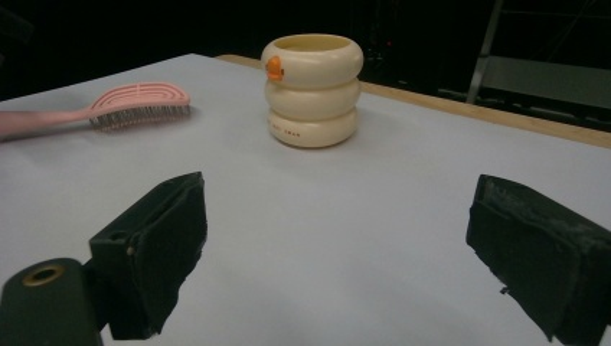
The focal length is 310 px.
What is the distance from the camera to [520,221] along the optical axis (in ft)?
0.240

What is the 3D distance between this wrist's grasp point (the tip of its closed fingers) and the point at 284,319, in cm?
10.3

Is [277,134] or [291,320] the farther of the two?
[277,134]

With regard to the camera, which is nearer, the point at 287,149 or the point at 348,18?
the point at 287,149

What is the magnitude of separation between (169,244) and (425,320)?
0.158 metres

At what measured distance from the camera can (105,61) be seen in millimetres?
1107

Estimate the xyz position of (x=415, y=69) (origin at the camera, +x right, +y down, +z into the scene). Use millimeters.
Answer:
(625, -579, 1763)

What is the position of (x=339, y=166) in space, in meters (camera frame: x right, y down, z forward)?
(0.033, -0.006, 0.305)

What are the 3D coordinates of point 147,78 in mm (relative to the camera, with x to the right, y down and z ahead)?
(-277, -166, 550)

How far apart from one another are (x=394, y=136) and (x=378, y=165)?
0.066 m

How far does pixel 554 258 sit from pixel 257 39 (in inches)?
63.80

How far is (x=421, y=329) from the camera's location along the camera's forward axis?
0.170 m

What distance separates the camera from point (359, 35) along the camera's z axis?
1639 millimetres

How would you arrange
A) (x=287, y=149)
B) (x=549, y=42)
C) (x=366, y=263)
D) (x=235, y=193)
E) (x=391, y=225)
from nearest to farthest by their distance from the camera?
(x=366, y=263), (x=391, y=225), (x=235, y=193), (x=287, y=149), (x=549, y=42)

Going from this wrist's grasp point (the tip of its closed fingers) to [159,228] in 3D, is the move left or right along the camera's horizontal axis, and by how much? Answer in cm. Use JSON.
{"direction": "left", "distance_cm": 4.0}

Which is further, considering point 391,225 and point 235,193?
point 235,193

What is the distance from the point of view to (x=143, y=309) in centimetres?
6.2

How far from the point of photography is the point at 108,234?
0.198 ft

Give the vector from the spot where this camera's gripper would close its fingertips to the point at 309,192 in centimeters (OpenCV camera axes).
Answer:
(-0.5, 1.1, 15.9)

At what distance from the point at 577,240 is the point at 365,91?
47.7 cm

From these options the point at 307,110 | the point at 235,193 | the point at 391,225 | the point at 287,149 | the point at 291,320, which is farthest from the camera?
the point at 287,149

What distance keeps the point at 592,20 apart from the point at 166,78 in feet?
5.779

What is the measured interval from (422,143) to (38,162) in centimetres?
40.6

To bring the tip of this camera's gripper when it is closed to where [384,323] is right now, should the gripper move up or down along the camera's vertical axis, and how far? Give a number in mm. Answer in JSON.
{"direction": "down", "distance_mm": 78}

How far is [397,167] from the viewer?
0.986 feet

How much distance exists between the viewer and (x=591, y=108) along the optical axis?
142.8cm

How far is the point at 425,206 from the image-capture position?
253 mm
